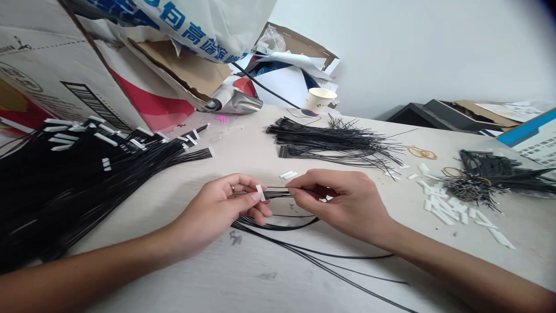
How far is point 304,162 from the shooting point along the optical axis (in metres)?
0.308

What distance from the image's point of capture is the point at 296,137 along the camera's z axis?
0.352 m

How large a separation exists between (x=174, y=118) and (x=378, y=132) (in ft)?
1.613

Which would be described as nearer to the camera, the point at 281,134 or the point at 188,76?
the point at 188,76

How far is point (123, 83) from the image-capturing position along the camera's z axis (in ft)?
0.516

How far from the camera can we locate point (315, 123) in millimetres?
436

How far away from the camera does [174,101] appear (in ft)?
0.815

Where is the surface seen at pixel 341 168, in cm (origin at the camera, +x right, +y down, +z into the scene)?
(12.3, 3.2, 32.4)

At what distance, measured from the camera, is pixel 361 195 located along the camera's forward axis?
0.484 feet

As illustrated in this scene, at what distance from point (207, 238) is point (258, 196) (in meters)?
0.079

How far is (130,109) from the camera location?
0.605 feet

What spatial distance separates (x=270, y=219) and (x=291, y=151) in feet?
0.573

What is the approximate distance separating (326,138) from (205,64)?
32.9cm

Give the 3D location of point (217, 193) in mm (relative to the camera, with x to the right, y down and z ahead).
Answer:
(-68, 55, 156)

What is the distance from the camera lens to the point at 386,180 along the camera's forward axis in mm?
333

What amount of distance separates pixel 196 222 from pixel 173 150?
17.8 cm

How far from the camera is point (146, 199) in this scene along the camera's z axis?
0.179 m

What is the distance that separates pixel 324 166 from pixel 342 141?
0.363 ft

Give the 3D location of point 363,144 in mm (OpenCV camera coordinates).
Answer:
(192, -36, 384)
